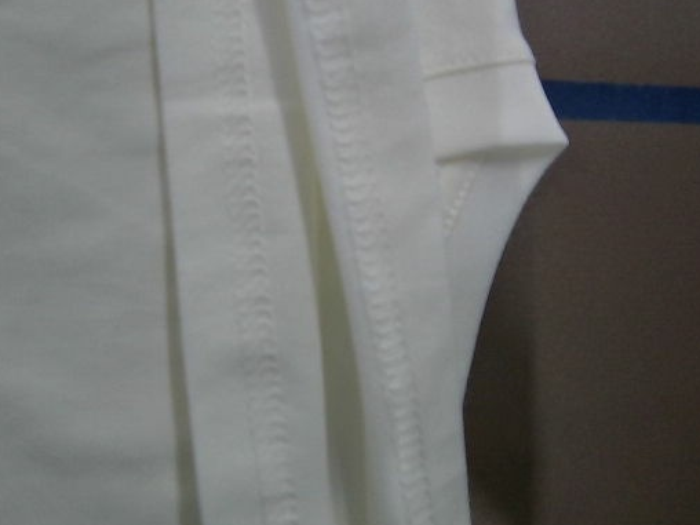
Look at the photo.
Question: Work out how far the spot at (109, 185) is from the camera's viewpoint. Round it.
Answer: about 14 cm

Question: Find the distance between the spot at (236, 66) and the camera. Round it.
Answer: about 15 cm

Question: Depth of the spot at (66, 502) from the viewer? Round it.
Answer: about 15 cm

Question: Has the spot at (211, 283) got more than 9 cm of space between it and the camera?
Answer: yes

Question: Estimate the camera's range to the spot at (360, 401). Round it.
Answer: about 16 cm

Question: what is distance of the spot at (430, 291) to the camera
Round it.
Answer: about 16 cm

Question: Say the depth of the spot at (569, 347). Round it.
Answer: about 17 cm

